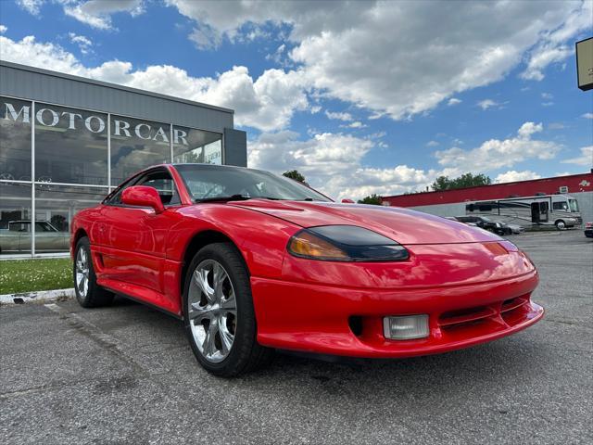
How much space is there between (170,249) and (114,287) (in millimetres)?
1124

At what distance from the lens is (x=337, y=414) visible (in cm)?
174

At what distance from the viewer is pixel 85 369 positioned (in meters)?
2.31

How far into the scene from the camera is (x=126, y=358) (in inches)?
98.1

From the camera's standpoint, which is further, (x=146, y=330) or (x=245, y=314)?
(x=146, y=330)

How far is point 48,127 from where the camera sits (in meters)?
12.0

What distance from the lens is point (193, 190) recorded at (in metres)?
2.89

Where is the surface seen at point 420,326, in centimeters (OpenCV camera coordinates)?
(55, 46, 181)

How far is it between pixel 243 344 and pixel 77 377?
0.96m

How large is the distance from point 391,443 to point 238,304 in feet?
3.03

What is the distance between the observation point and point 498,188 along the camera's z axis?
35156mm

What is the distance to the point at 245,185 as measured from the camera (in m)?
3.11

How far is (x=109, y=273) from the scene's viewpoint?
3547mm

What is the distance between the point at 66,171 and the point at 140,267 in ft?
36.5

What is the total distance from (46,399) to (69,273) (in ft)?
17.0

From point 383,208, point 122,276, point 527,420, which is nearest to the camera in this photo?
point 527,420

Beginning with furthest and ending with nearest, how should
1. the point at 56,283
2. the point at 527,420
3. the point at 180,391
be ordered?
1. the point at 56,283
2. the point at 180,391
3. the point at 527,420

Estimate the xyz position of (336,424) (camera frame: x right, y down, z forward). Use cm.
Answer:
(16, 82, 166)

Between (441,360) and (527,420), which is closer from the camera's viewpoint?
(527,420)

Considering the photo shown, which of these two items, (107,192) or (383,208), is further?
(107,192)

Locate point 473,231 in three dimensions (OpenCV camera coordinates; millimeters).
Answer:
(1079, 54, 2512)

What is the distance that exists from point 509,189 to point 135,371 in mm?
37629

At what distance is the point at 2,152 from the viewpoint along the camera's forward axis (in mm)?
11383
